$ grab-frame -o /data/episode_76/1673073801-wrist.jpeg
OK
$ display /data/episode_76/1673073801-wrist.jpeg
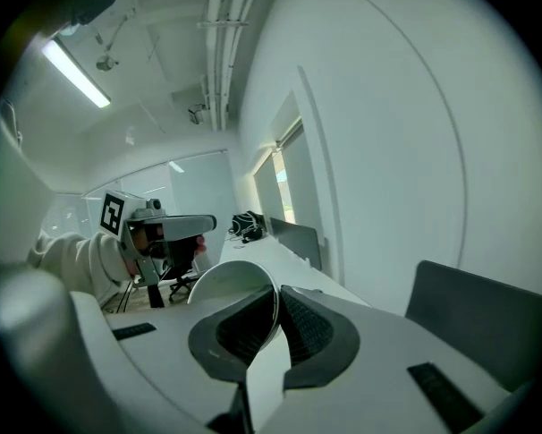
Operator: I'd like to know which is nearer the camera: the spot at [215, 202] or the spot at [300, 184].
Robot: the spot at [300, 184]
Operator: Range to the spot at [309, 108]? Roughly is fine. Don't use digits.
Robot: twenty inches
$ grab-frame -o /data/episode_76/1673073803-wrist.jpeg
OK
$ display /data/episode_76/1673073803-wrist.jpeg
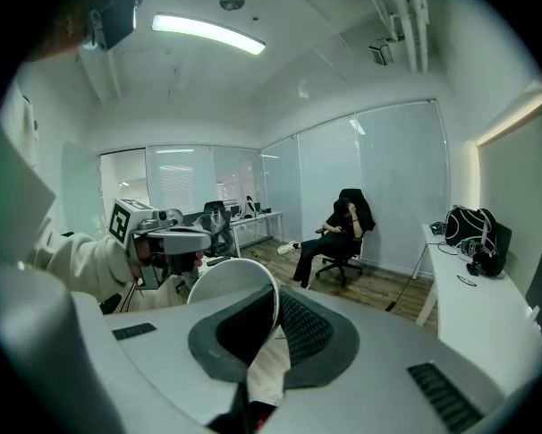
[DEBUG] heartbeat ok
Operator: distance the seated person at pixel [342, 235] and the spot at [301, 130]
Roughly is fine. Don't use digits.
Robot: eighty inches
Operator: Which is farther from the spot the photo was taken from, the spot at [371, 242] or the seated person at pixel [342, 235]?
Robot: the spot at [371, 242]
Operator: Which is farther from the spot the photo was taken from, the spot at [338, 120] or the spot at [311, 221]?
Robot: the spot at [311, 221]
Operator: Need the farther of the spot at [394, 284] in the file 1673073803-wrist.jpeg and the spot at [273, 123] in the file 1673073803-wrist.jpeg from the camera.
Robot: the spot at [273, 123] in the file 1673073803-wrist.jpeg
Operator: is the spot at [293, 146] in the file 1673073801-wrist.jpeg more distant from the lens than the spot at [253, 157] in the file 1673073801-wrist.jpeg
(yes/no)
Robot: no
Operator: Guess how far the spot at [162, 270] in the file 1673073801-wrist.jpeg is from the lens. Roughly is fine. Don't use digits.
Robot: seven inches
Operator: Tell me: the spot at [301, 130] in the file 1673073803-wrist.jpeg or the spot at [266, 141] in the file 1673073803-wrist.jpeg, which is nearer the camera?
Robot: the spot at [301, 130] in the file 1673073803-wrist.jpeg
